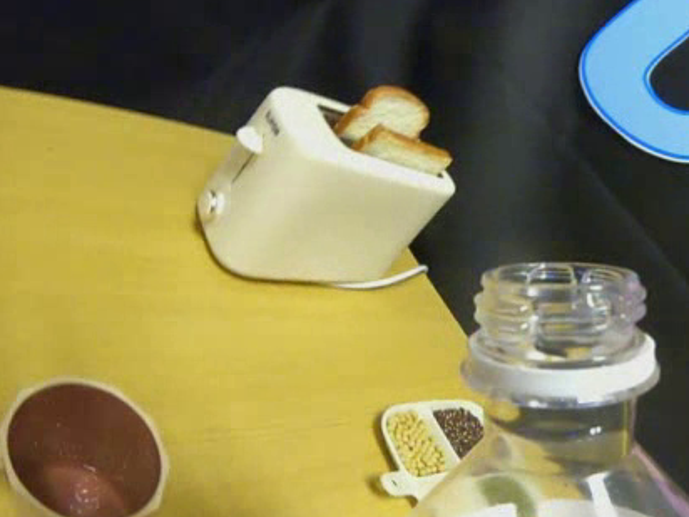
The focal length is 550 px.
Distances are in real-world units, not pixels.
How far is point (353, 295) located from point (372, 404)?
0.564ft

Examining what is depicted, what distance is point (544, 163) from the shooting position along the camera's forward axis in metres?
0.690

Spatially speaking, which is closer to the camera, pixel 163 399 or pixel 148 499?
pixel 148 499

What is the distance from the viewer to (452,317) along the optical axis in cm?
69.2

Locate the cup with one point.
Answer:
[81,472]

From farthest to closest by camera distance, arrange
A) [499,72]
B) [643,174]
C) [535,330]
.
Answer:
[499,72], [643,174], [535,330]

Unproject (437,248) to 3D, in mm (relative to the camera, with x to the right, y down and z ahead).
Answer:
(133, -17, 788)

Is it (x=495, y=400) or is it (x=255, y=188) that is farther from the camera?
(x=255, y=188)

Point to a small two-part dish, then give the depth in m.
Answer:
(430, 440), 0.451 m

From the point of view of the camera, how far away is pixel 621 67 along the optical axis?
0.632m

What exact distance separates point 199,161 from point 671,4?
66.6 centimetres

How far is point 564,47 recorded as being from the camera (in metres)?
0.694

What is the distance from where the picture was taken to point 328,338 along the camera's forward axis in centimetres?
52.5

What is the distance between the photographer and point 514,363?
8.0 centimetres

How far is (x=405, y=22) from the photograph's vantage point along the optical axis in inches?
36.16

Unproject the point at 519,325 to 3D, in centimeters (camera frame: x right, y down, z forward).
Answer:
(2.7, 1.2, 8.2)

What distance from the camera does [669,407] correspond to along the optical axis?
533mm

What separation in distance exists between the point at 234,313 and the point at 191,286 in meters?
0.049

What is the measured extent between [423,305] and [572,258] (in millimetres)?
200

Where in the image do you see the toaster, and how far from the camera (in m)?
(318, 191), 0.460 m
